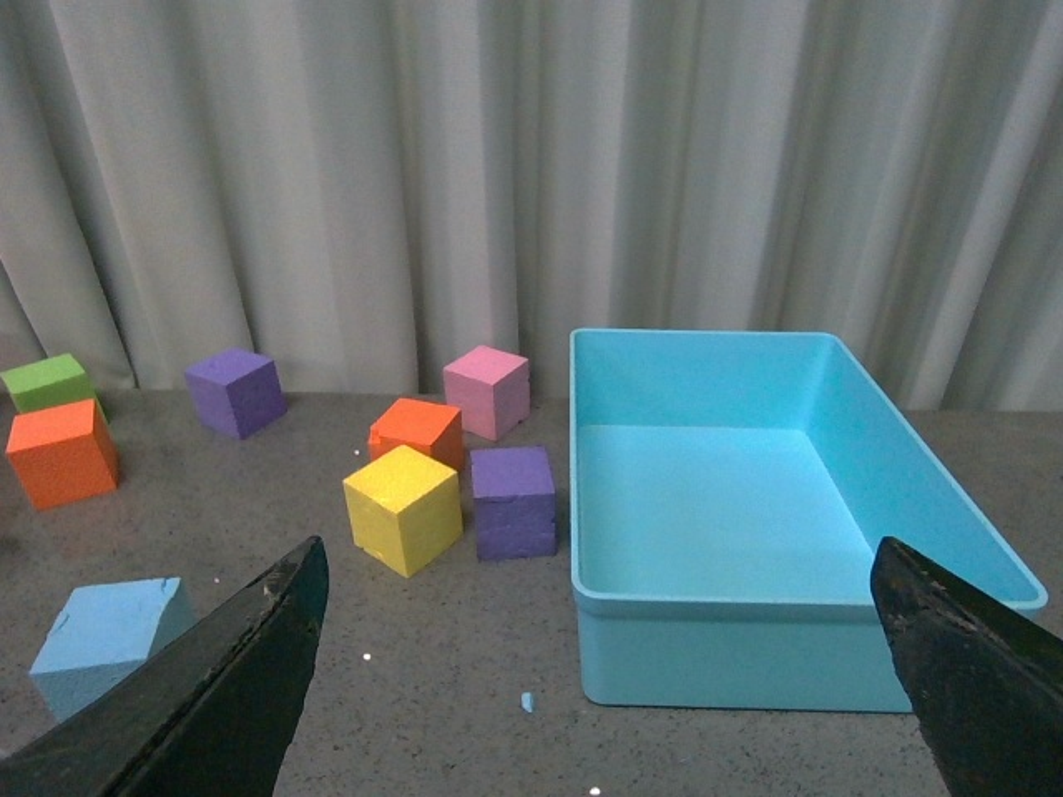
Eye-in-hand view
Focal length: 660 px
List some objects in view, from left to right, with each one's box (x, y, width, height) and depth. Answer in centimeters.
green cube: [0, 354, 96, 58]; 60.3 cm
gray curtain: [0, 0, 1063, 410]; 60.5 cm
orange cube: [7, 398, 111, 112]; 53.0 cm
light blue cube: [30, 578, 166, 144]; 35.7 cm
purple cube: [186, 349, 101, 91]; 61.7 cm
yellow cube: [344, 445, 119, 133]; 44.6 cm
orange cube: [369, 398, 96, 74]; 53.4 cm
pink cube: [443, 345, 87, 97]; 60.6 cm
purple cube: [470, 447, 88, 113]; 46.6 cm
light blue bin: [571, 329, 475, 383]; 55.2 cm

